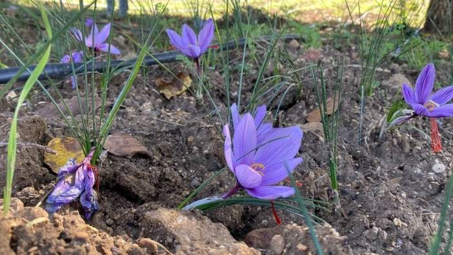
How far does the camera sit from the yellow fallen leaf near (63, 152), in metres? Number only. 0.606
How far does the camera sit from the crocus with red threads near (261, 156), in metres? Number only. 0.538
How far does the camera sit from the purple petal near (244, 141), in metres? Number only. 0.527
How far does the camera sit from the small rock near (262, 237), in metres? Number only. 0.534
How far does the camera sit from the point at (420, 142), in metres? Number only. 0.719
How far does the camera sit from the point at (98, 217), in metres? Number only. 0.537
